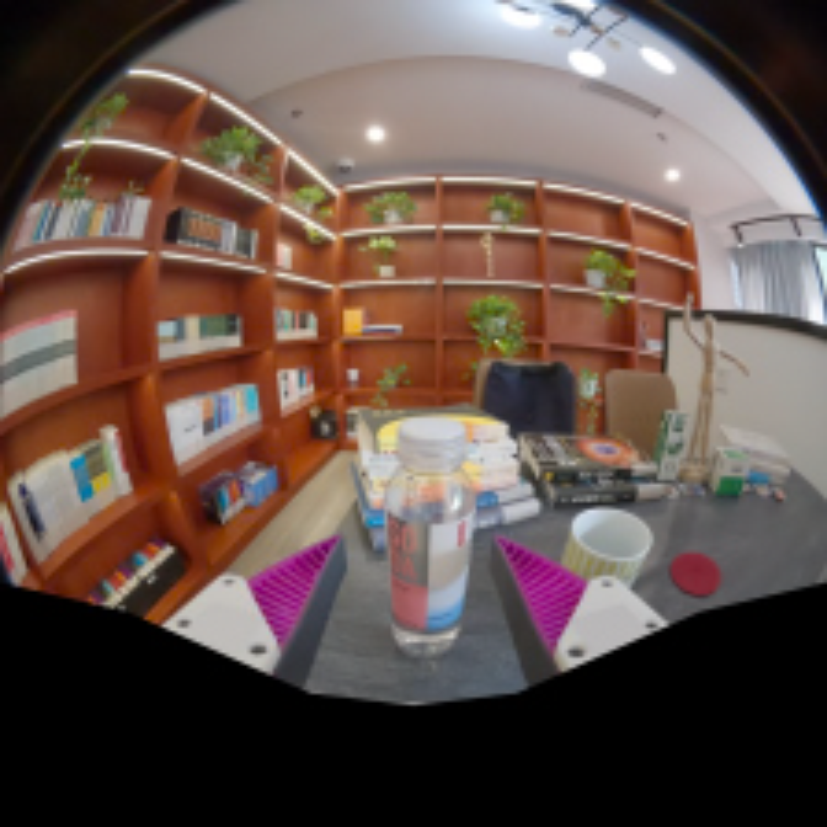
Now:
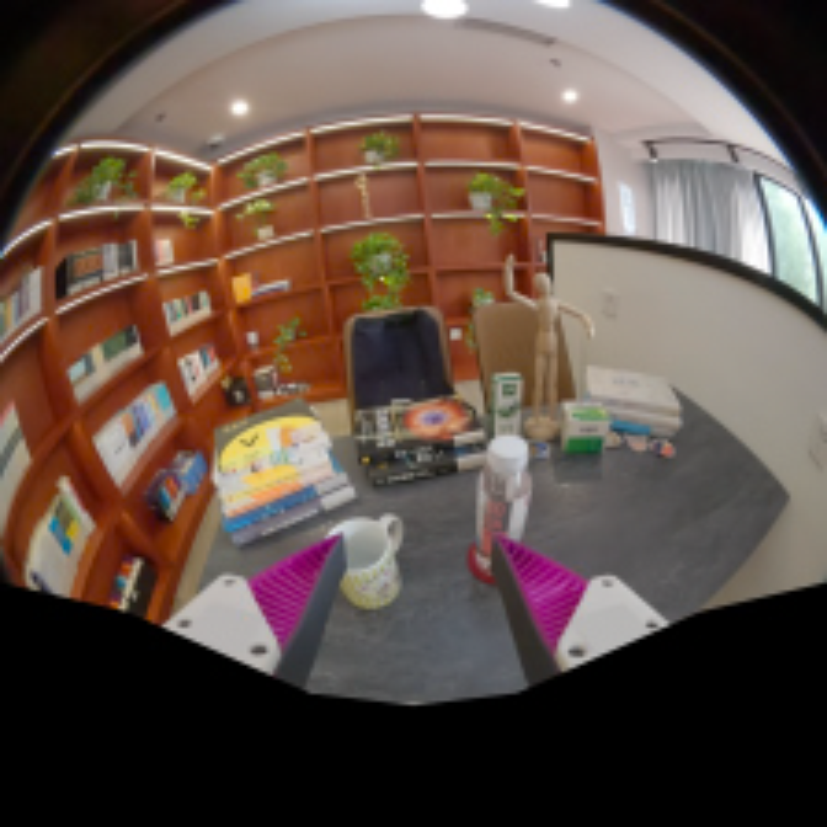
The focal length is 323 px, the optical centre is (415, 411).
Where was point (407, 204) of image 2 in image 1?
[528, 271]
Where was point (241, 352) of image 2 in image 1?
[339, 385]
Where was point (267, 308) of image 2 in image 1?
[374, 348]
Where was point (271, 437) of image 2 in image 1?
[449, 427]
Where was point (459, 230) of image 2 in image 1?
[573, 306]
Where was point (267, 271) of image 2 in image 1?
[381, 311]
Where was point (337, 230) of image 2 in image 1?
[459, 285]
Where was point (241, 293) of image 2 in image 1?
[351, 327]
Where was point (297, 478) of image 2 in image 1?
[475, 478]
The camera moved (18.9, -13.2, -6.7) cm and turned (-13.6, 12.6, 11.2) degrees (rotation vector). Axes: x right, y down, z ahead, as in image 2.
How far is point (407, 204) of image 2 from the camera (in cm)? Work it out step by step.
Match in image 1: (528, 271)
Lens distortion: too large to triangulate
Depth ≈ 215.2 cm
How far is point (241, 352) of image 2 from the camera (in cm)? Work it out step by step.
Match in image 1: (339, 385)
Lens distortion: too large to triangulate
Depth ≈ 248.7 cm
